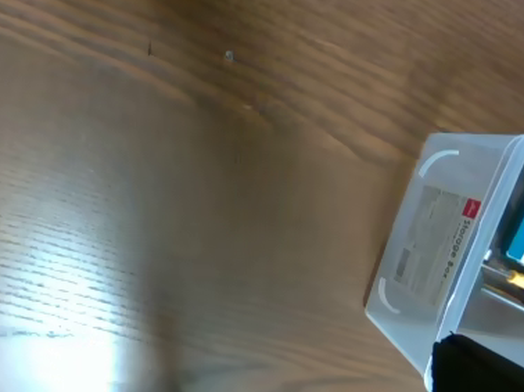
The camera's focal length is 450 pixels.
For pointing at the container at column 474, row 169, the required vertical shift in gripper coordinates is down.
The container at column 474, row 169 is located 27cm from the end effector's fingertips.
